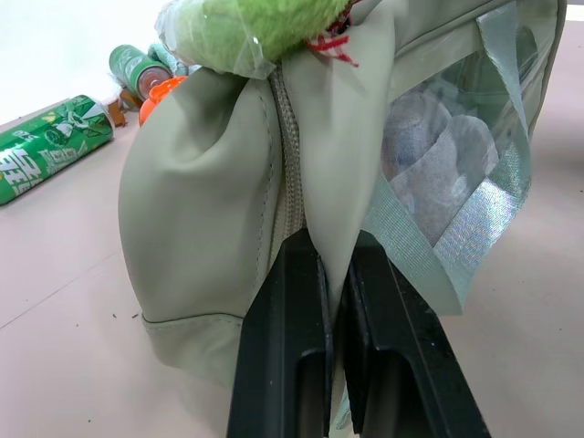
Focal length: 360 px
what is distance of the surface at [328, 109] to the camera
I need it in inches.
3.1
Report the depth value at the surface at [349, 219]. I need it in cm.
7.4
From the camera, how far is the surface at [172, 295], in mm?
110
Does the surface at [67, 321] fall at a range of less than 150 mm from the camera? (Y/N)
N
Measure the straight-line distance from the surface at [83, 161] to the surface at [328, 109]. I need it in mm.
381
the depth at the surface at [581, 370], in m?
0.162
